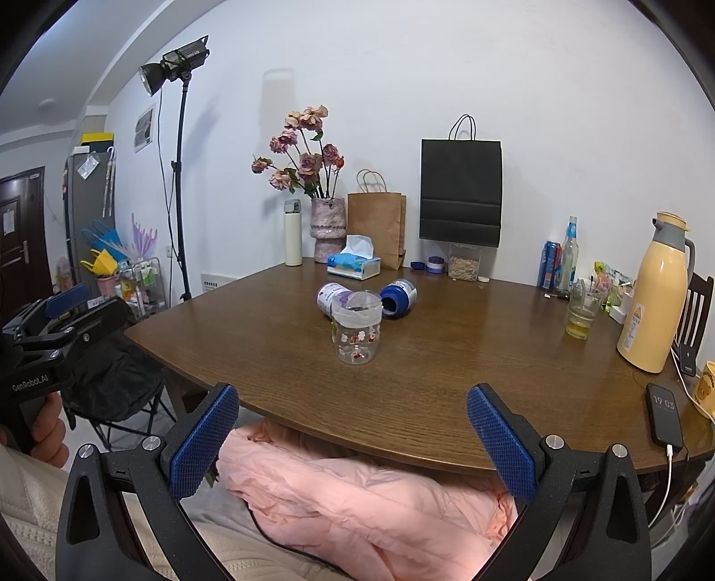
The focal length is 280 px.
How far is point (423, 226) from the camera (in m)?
0.816
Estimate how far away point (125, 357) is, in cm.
87.0
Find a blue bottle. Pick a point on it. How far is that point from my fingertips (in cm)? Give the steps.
Where the fingertips would meet: at (356, 379), depth ≈ 12.9 cm
Blue bottle: at (398, 297), depth ≈ 52.2 cm
Ahead = object depth − fingertip depth = 52.2 − 12.9 = 39.3 cm
Right of the fingertips ≈ 8.4 cm
Down from the fingertips ≈ -4.9 cm
Total distance = √(ahead² + right² + down²) = √(39.3² + 8.4² + (-4.9)²) = 40.5 cm
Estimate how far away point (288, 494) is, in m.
0.244
